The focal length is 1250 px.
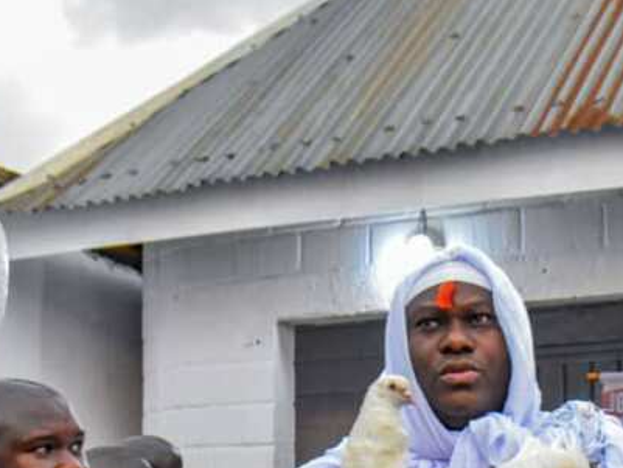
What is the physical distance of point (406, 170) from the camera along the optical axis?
582 cm

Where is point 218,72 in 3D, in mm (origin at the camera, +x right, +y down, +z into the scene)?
(-587, -1020, 8016)

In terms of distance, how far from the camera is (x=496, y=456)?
2.38m

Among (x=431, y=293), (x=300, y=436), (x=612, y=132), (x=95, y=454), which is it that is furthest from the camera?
(x=300, y=436)

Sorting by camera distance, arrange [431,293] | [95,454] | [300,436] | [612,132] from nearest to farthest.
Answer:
[431,293]
[95,454]
[612,132]
[300,436]

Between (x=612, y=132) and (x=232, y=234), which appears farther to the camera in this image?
(x=232, y=234)

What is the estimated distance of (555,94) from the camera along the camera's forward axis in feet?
19.0

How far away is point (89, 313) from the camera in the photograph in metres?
7.86

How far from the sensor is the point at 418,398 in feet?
8.17

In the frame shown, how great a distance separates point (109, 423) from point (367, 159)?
294 centimetres

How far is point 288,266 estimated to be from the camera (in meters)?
6.58

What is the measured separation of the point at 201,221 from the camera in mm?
6306

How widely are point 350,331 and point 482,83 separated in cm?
145

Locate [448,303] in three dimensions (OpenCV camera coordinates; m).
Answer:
(0.28, 0.14, 2.50)

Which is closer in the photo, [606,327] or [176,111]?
[606,327]

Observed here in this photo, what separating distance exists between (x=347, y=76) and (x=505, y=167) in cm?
171

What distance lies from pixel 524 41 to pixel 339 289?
162 centimetres

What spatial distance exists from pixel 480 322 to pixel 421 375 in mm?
160

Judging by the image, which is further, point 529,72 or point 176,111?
point 176,111

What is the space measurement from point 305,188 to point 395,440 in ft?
13.1

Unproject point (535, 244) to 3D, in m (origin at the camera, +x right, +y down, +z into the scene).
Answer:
(1.08, 0.05, 6.00)

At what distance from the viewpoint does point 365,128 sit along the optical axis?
6.20m

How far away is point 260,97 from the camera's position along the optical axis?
7.26 meters
